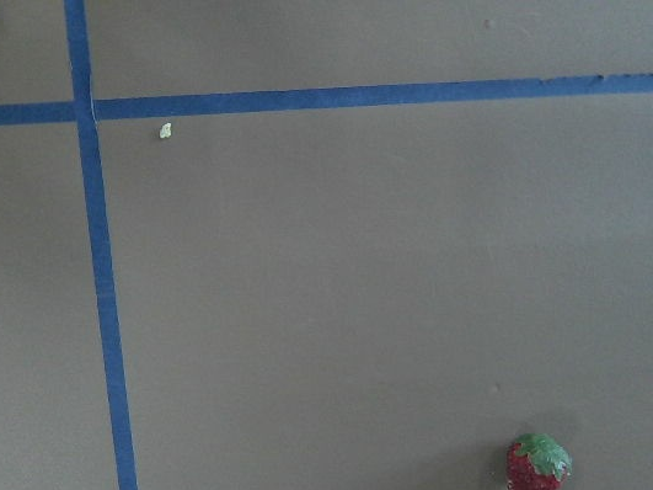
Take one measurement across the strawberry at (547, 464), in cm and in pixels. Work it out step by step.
Physical span ≈ 3.2 cm
Endpoints: (507, 464), (571, 464)
Apparent span = 571 - 507 = 64 px
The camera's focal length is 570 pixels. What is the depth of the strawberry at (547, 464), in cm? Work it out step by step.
Depth = focal length · physical span / apparent span = 570 · 3.2 / 64 = 28.5 cm
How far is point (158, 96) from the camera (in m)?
0.28
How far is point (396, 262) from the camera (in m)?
0.30
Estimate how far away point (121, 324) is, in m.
0.30
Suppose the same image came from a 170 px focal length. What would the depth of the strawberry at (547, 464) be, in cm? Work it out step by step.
Depth = focal length · physical span / apparent span = 170 · 3.2 / 64 = 8.5 cm
